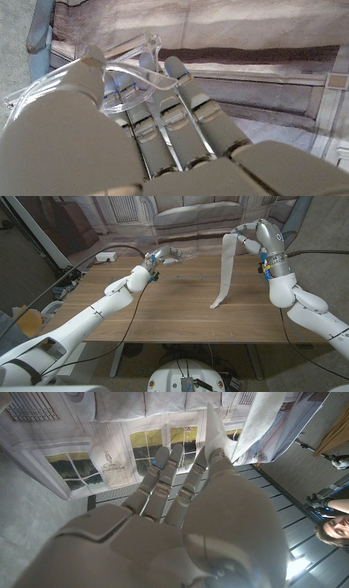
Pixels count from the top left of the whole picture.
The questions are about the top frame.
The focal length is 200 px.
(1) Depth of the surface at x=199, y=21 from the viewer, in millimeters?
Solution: Roughly 545 millimeters from the viewpoint.
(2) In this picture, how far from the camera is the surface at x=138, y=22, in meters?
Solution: About 0.618 meters.
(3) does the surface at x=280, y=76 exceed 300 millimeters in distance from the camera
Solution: yes
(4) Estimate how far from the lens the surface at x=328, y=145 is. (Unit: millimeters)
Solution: Somewhere near 408 millimeters.
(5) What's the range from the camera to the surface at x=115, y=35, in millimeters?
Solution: 652 millimeters or so.
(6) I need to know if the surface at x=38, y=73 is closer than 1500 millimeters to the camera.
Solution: yes
